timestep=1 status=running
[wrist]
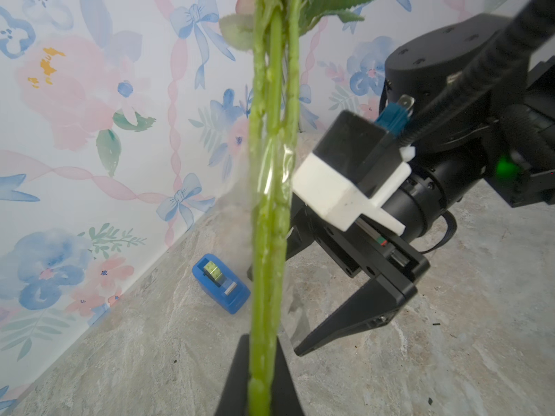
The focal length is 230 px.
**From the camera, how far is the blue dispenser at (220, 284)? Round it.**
42 cm

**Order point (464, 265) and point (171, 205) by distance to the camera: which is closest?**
Point (464, 265)

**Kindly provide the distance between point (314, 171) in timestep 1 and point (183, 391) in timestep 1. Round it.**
40 cm

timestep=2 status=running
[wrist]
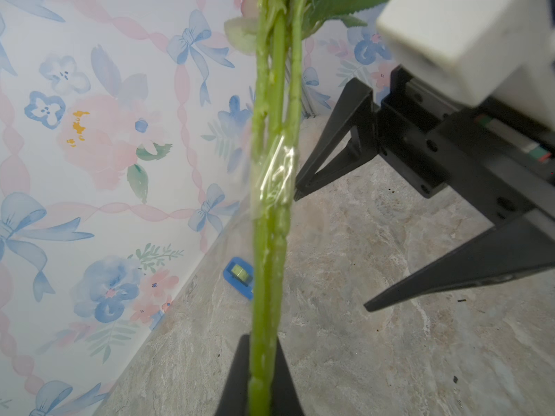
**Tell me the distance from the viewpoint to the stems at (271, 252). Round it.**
7 cm

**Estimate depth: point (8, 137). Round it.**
38 cm

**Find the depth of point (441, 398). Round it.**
28 cm

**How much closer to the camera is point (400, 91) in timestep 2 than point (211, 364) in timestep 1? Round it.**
21 cm

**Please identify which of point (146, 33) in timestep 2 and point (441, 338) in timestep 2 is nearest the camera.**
Point (441, 338) in timestep 2

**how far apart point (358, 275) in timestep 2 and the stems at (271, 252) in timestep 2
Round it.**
38 cm

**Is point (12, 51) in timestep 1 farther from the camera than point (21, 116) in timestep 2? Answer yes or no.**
No

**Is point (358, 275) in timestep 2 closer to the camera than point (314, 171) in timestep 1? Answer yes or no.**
No

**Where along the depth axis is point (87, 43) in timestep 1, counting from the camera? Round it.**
40 cm

